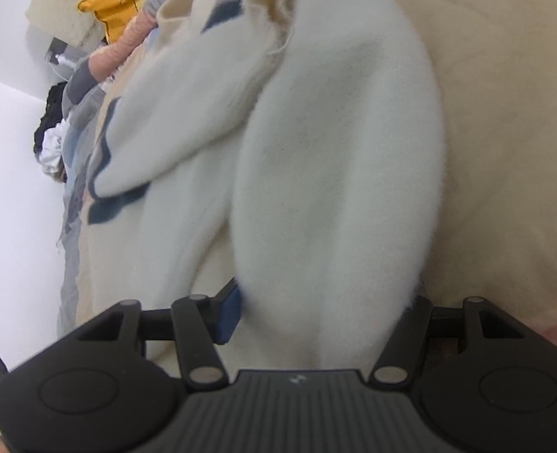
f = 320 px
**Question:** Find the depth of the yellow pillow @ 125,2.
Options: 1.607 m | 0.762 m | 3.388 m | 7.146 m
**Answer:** 0.762 m

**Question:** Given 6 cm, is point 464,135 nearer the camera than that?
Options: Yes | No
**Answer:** No

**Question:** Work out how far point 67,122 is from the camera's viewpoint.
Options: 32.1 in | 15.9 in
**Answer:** 32.1 in

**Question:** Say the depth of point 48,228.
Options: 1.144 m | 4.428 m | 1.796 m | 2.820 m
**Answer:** 1.144 m

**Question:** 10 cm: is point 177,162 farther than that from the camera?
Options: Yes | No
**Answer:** Yes

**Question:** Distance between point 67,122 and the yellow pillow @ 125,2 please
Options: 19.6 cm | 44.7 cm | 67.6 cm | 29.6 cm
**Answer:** 44.7 cm

